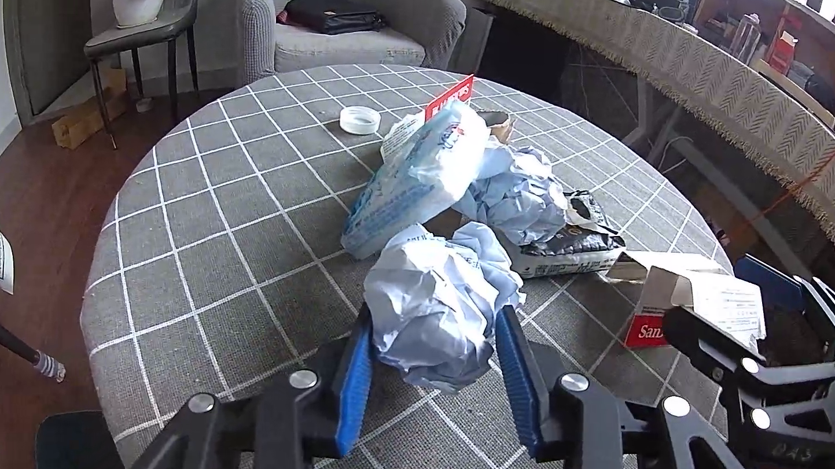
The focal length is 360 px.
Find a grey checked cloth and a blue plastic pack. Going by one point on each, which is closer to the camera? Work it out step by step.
Grey checked cloth: pixel (220, 257), depth ≈ 15.0 cm
Blue plastic pack: pixel (417, 176), depth ≈ 12.6 cm
Compare the depths: 12.6 < 15.0
Answer: blue plastic pack
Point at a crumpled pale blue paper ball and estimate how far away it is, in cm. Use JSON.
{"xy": [440, 303], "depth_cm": 10.0}
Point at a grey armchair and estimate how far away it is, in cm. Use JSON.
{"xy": [348, 49], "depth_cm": 92.3}
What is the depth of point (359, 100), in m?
0.300
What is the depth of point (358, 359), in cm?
8.6
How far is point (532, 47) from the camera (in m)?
1.467
